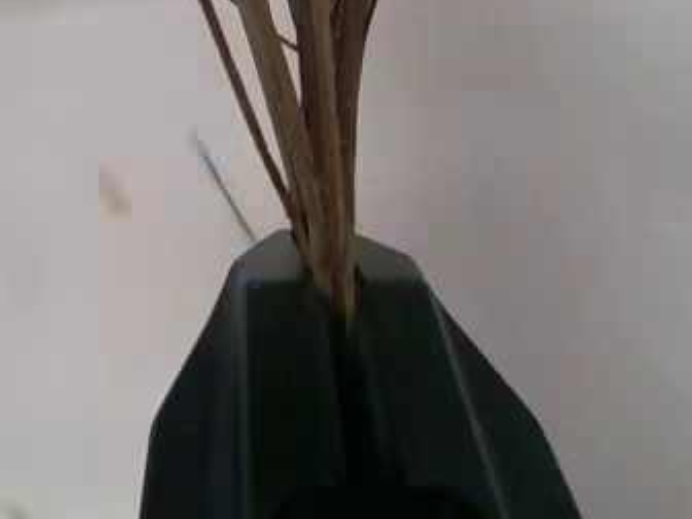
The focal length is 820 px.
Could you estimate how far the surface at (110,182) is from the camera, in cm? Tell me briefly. The z-distance from the camera to the surface at (110,182) is 25.0 cm.
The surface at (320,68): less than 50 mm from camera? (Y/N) N
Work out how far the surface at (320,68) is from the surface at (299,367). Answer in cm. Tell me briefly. The distance of the surface at (320,68) from the surface at (299,367) is about 3.6 cm.
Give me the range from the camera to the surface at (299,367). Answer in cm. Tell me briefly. The surface at (299,367) appears at a camera distance of 7.0 cm.
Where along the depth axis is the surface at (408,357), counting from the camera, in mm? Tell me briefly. The z-distance from the camera to the surface at (408,357) is 73 mm.
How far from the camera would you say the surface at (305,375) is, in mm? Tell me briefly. In this image, the depth of the surface at (305,375) is roughly 70 mm.
